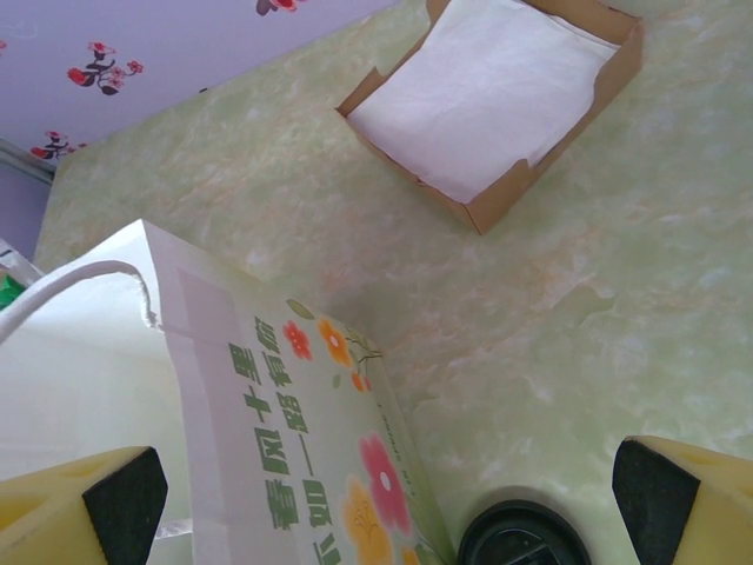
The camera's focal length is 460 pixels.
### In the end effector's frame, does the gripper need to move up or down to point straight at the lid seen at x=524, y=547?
To aim directly at the lid seen at x=524, y=547, the end effector must shift, in its own frame, down.

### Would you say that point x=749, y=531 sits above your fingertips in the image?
No.

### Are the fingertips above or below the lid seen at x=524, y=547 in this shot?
In the shot, the fingertips are above the lid seen at x=524, y=547.

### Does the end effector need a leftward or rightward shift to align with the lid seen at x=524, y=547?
The answer is right.

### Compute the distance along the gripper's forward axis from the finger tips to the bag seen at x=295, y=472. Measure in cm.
8.4 centimeters more.

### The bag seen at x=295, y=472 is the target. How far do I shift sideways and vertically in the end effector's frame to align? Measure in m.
Shift 0.040 meters to the left and 0.094 meters down.

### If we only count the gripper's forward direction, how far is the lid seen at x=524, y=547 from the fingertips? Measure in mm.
I'd say 134 millimeters.

